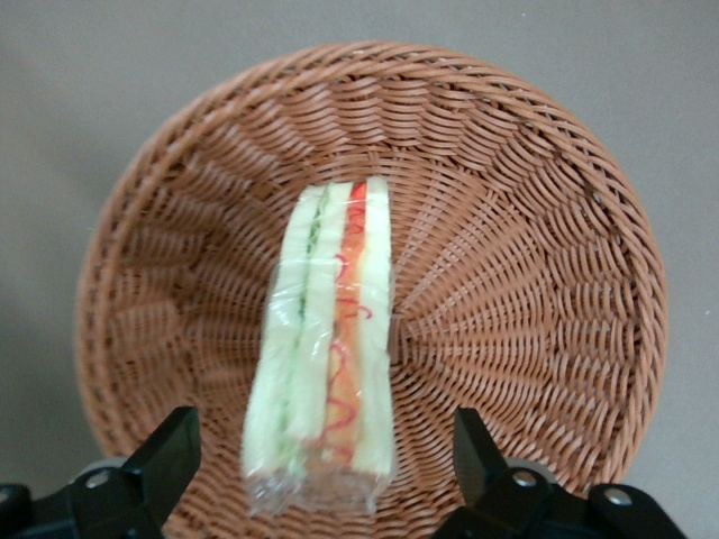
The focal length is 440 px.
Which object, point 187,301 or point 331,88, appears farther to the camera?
point 187,301

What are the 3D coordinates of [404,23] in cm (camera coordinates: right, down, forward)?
(2.3, -14.0, 23.9)

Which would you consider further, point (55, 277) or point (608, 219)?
point (55, 277)

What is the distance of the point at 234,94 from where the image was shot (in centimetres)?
19.4

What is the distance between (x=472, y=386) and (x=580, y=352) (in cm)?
6.4

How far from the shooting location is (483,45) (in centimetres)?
24.2

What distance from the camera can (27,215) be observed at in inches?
9.95

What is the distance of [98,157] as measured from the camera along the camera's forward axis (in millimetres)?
248

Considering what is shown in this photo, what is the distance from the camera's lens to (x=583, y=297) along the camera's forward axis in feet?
0.784

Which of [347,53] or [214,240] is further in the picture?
[214,240]

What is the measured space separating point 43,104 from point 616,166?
302 millimetres

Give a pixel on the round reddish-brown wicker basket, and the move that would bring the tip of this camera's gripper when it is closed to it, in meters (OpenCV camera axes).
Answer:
(539, 181), offset (0.103, -0.100, 0.059)

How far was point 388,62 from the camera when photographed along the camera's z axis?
0.193 meters

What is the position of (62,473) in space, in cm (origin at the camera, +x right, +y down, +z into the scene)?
(-19.5, 12.8, 28.1)

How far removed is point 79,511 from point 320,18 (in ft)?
0.799

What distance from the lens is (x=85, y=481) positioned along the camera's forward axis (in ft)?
0.335

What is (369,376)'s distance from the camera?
6.17 inches

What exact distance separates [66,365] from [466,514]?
274 mm
